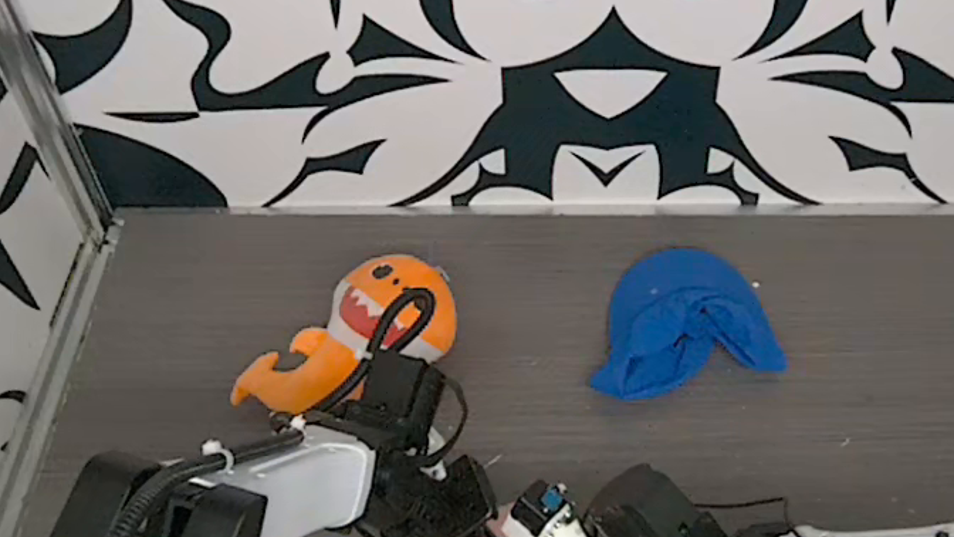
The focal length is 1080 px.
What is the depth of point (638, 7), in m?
1.088
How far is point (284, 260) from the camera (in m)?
1.274
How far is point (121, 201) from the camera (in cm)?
128.4
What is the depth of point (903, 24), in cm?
110.5
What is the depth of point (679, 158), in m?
1.236
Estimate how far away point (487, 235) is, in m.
1.275
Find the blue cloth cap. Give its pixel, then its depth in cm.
(667, 314), 107.3 cm
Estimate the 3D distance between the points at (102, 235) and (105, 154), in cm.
9.7
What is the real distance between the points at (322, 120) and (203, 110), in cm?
13.0
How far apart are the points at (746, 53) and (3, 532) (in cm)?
88.8
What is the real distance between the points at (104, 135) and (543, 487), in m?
0.700
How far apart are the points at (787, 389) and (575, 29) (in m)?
0.431
